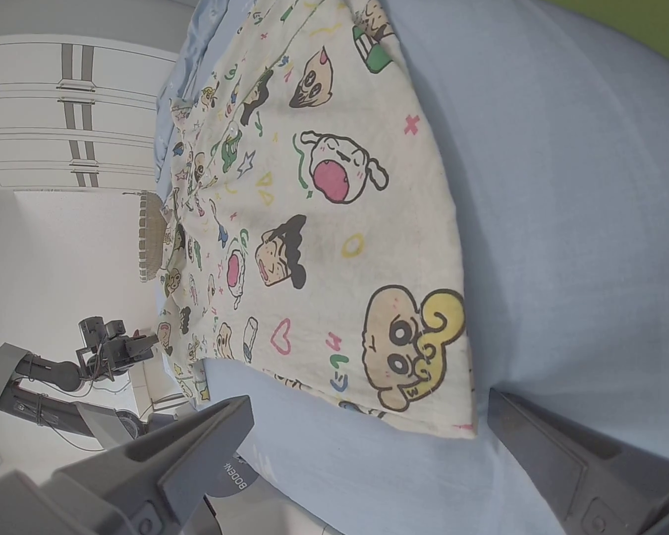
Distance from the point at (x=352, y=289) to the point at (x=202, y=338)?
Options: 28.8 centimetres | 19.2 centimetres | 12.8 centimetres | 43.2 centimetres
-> 28.8 centimetres
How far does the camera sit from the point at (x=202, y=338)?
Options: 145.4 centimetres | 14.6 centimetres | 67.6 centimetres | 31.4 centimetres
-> 31.4 centimetres
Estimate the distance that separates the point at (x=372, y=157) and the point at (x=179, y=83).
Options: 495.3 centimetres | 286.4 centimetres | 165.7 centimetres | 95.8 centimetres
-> 95.8 centimetres
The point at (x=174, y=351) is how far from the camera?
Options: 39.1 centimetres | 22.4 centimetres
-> 39.1 centimetres
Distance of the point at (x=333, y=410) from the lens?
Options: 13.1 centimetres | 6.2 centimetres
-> 13.1 centimetres
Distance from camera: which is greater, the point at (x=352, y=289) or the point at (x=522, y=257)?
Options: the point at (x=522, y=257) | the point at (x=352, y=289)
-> the point at (x=352, y=289)
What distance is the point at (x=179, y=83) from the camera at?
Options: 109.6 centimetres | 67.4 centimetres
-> 67.4 centimetres
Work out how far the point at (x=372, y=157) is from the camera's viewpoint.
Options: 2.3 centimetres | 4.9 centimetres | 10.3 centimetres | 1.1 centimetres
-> 10.3 centimetres
